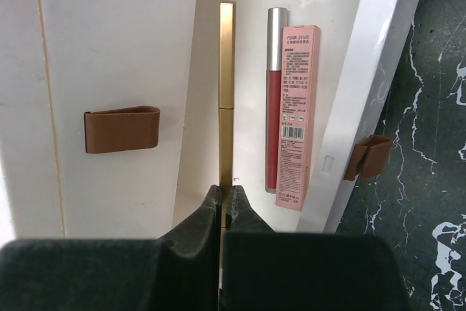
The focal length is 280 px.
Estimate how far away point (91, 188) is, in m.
0.14
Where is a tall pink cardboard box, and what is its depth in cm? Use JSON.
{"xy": [301, 35], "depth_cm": 17.6}
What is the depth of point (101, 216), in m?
0.15
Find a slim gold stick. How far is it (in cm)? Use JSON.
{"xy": [226, 77], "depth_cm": 11.4}
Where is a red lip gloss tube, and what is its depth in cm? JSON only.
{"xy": [274, 69], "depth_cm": 19.1}
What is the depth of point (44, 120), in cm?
11.2
